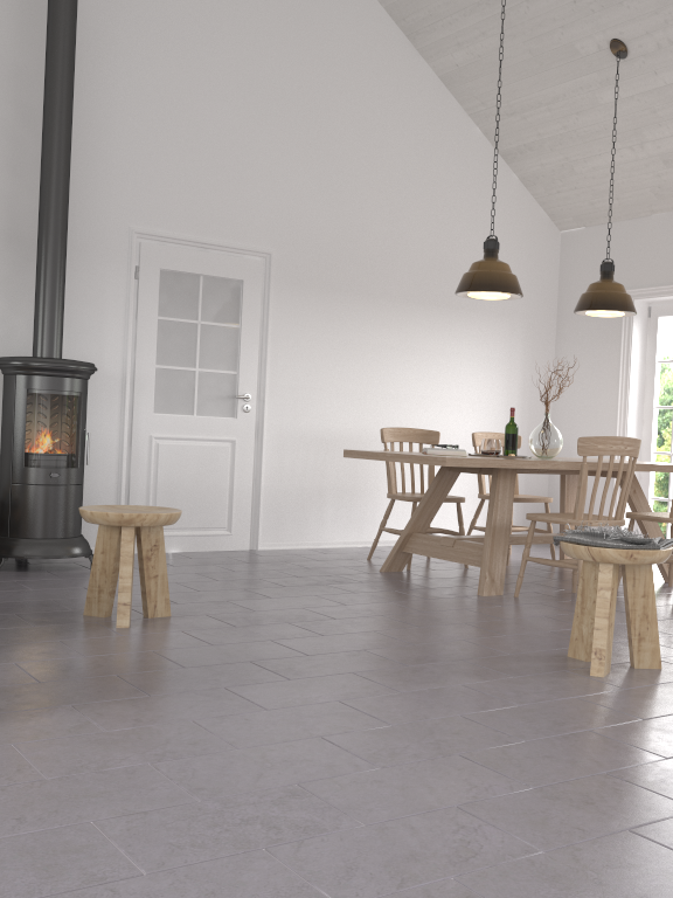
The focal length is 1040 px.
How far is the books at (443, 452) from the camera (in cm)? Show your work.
Edge pixels: (423, 450), (468, 454)
Physical size ≈ 26.1 cm
Apparent size = √((468 - 423)² + (454 - 450)²) = 45 px
Distance from the camera = focal length × physical size / apparent size = 1040 × 26.1 / 45 = 603.2 cm
